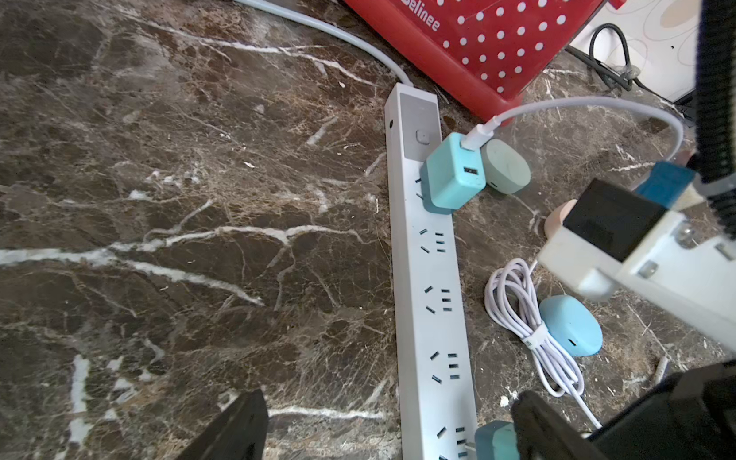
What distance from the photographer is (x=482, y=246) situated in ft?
0.926

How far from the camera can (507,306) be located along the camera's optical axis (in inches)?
9.81

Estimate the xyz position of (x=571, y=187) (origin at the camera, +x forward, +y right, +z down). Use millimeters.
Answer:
(368, 263, -52)

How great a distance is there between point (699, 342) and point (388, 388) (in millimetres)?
442

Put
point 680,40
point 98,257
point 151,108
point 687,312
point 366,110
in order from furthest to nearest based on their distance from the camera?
point 680,40 → point 366,110 → point 151,108 → point 98,257 → point 687,312

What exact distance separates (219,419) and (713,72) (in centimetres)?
18.8

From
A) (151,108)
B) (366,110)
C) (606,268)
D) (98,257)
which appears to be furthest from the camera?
(366,110)

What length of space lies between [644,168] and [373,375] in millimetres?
546

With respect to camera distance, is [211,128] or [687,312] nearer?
[687,312]

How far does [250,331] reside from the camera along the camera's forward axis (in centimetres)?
19.2

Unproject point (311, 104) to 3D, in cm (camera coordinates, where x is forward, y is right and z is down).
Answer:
(27.0, -4.9, -10.3)

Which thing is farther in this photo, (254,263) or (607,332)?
(607,332)

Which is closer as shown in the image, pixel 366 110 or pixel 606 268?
pixel 606 268

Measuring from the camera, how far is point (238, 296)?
197 millimetres

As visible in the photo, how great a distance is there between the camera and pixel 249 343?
0.190 meters

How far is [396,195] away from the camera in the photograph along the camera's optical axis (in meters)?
0.244

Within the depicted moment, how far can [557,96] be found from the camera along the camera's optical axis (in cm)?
43.3

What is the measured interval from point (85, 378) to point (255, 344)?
0.080 m

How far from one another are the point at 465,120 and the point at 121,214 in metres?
0.318

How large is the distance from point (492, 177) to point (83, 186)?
320 mm

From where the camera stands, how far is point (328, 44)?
0.990 feet

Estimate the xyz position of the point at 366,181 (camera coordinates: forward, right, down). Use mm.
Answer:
(262, 0, -39)

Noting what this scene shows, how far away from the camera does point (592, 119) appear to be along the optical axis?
44.8 cm
